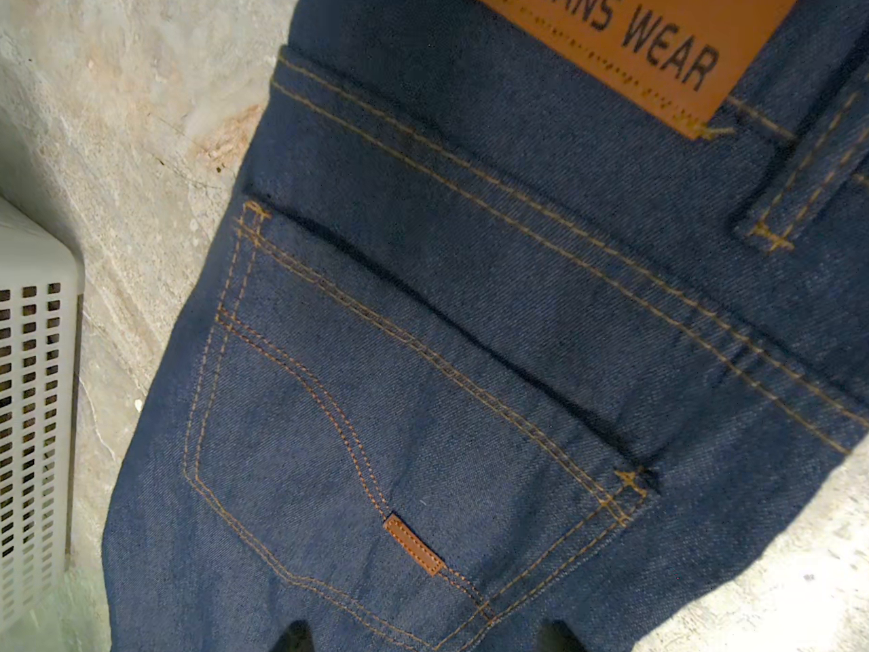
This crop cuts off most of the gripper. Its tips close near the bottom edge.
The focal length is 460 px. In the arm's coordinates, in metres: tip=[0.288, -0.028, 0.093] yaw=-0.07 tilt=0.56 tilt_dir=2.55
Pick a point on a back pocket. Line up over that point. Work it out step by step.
Back pocket: pixel (352, 464)
Where the gripper would land: (517, 505)
Error right in the picture ≈ -0.068 m
Error up in the picture ≈ 0.003 m
Picture right, in the arm's axes = (cos(yaw), sin(yaw)) = (cos(-0.07), sin(-0.07)) = (0.998, -0.070)
Picture up, in the arm's axes = (-sin(yaw), cos(yaw)) = (0.070, 0.998)
Move = error right × picture right + error up × picture up = -0.068 × (0.998, -0.070) + 0.003 × (0.070, 0.998) = (-0.068, 0.008) m
New position = tip + move = (0.288, -0.028) + (-0.068, 0.008) = (0.220, -0.020) m
Distance to move = √((-0.068)² + 0.008²) = 0.068 m
Lined up to begin with (within 0.02 m)? 0.068 ≥ 0.02, so no
